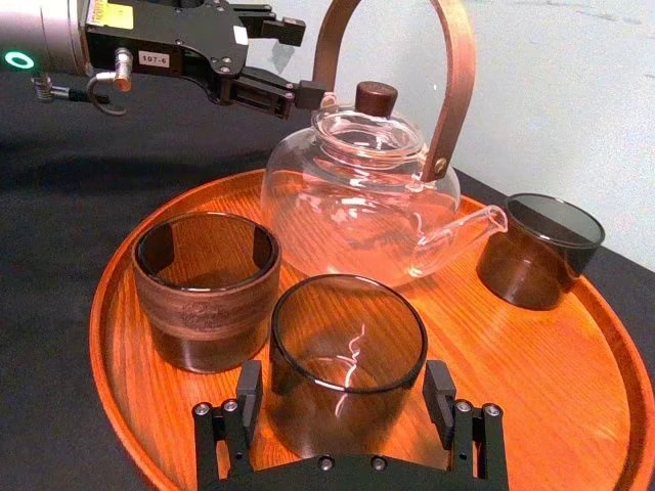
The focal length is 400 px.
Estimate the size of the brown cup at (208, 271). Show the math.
Actual span ≈ 8.6 cm
Edges: (200, 212), (222, 369)
Span in pixels = √((222 − 200)² + (369 − 212)²) = 159 px
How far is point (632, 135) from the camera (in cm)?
35.0
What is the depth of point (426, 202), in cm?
24.6
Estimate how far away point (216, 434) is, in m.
0.147
